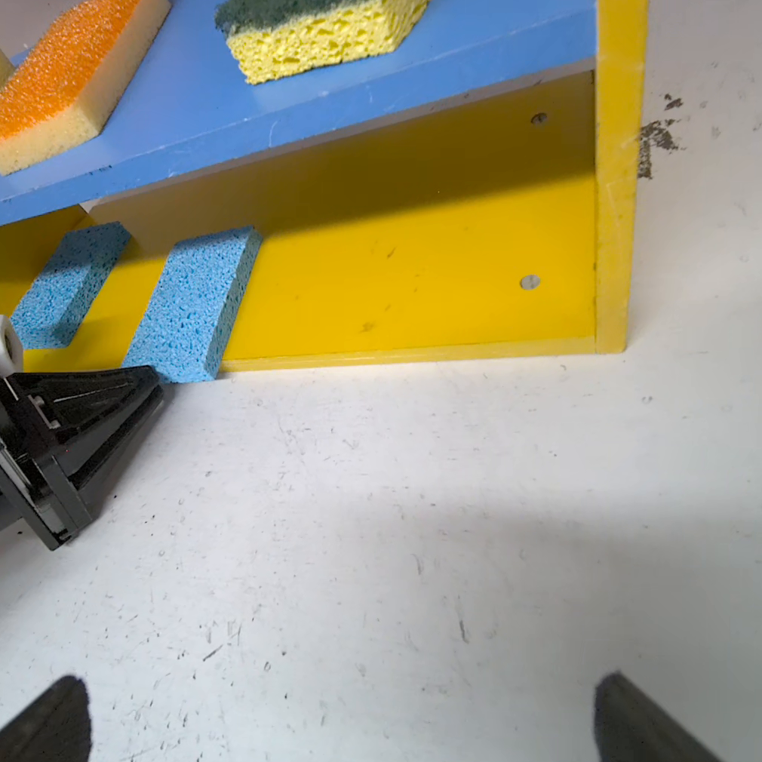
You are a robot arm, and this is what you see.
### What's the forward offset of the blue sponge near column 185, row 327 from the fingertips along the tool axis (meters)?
0.266

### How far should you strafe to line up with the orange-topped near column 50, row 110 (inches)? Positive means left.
5.3

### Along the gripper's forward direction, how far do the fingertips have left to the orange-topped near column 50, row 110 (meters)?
0.199

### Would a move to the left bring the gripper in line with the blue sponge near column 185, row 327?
Yes

